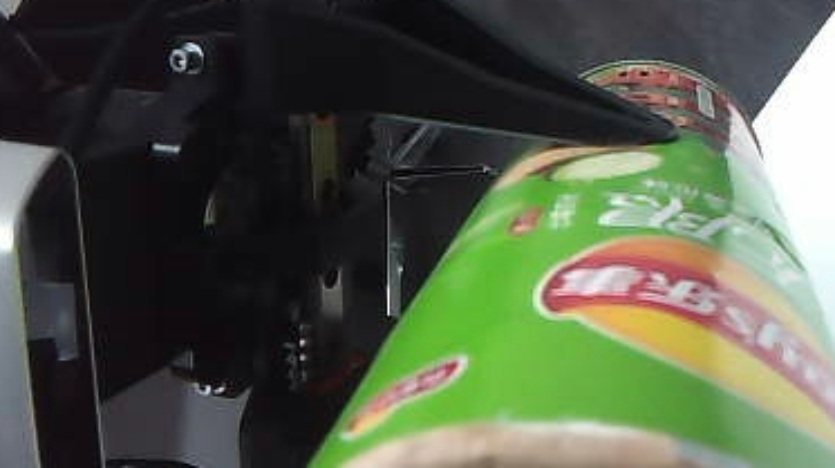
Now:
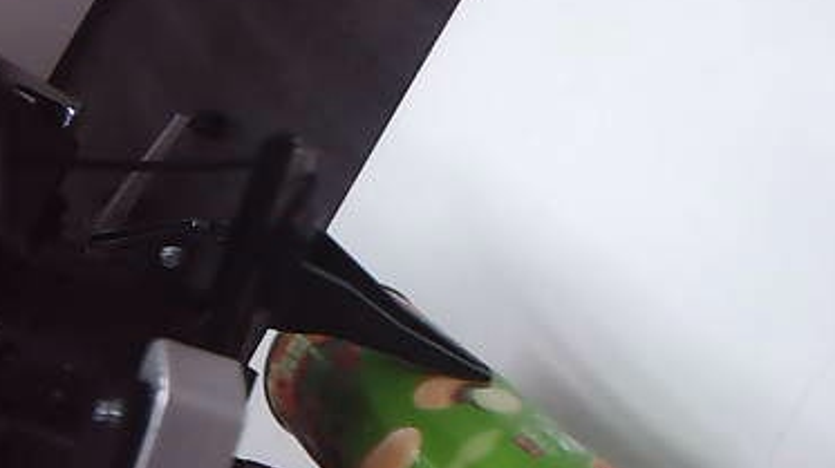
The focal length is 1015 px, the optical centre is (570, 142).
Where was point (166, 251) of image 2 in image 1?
moved
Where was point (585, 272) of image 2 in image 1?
out of view
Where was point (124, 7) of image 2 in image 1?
out of view
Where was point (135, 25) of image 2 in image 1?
out of view
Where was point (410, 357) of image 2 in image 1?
moved
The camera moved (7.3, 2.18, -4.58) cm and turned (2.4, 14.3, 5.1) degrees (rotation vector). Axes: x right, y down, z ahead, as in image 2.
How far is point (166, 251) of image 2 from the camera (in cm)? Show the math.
Same point in image 1: it moved, so can't triangulate
Depth by eye ≈ 32.3 cm
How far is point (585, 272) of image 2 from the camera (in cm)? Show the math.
Same point in image 1: out of view, so can't triangulate
Depth by eye ≈ 46.7 cm
